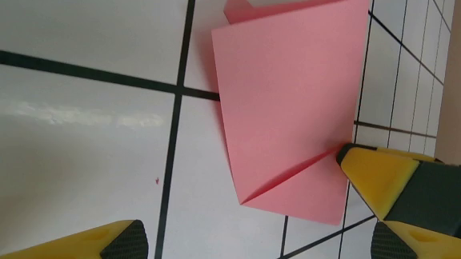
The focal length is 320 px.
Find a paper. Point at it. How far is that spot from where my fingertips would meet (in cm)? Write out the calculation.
Where the fingertips would meet: pixel (259, 235), depth ≈ 9.4 cm
Paper: pixel (289, 58), depth ≈ 16.1 cm
Ahead = object depth − fingertip depth = 16.1 − 9.4 = 6.7 cm
Right of the fingertips ≈ 1.6 cm
Down from the fingertips ≈ -6.5 cm
Total distance = √(ahead² + right² + down²) = √(6.7² + 1.6² + (-6.5)²) = 9.5 cm
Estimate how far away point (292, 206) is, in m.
0.206
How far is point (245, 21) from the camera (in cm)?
14.1
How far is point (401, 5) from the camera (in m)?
0.353
